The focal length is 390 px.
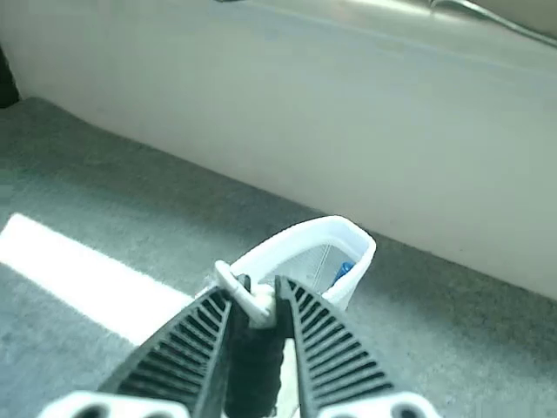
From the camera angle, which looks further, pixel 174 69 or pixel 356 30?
pixel 174 69

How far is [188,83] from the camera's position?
1.560 feet

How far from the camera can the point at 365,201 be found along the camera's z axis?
1.534ft

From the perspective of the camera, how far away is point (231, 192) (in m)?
0.52

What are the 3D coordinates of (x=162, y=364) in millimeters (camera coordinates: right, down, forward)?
(-27, 33, 84)

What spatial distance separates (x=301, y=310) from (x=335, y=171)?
0.36 meters

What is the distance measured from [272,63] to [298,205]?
0.18m

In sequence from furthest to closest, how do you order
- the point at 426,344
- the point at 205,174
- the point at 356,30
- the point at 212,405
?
the point at 205,174 > the point at 426,344 > the point at 356,30 > the point at 212,405

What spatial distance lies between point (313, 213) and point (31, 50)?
18.45 inches

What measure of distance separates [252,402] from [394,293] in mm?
327

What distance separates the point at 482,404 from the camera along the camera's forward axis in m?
0.34

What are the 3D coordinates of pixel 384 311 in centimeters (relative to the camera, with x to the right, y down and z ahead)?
(9.9, 10.5, 40.4)

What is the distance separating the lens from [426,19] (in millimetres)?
310

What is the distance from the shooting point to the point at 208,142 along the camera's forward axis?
52.2 centimetres

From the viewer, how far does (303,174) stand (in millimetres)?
485

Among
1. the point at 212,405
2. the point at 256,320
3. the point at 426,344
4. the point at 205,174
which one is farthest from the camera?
the point at 205,174

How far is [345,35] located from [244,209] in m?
0.24

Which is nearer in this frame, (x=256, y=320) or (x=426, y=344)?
(x=256, y=320)

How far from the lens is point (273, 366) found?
0.12 m

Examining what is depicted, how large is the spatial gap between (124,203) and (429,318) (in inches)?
14.83

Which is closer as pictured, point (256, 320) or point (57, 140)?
point (256, 320)

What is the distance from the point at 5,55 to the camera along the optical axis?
59.6 centimetres

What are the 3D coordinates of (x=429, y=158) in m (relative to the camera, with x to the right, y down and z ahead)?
(0.143, -0.052, 0.398)
